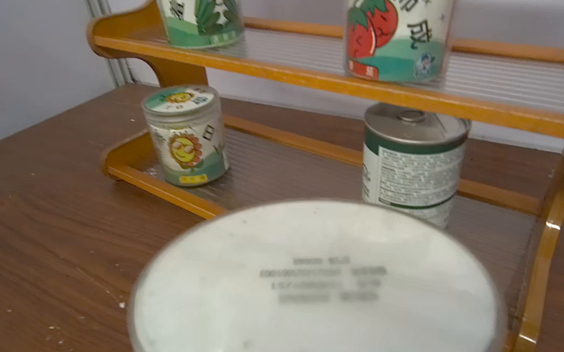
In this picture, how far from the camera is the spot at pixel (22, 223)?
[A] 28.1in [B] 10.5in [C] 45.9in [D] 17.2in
[D] 17.2in
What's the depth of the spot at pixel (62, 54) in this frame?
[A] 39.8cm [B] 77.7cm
[B] 77.7cm
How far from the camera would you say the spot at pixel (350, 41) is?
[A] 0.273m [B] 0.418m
[A] 0.273m
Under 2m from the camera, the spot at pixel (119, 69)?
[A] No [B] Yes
[B] Yes
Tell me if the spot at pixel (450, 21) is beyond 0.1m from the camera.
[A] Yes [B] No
[A] Yes
